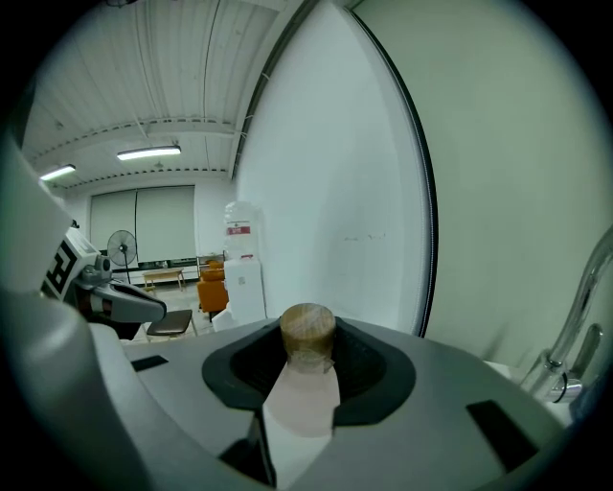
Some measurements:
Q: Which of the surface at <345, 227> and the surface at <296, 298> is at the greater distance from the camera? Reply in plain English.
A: The surface at <296, 298> is the farther one.
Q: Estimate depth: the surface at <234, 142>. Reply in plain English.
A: I'd estimate 2101mm.
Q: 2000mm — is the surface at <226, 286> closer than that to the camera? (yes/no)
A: Yes.
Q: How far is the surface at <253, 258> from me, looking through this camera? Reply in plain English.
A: It's roughly 1159mm from the lens.
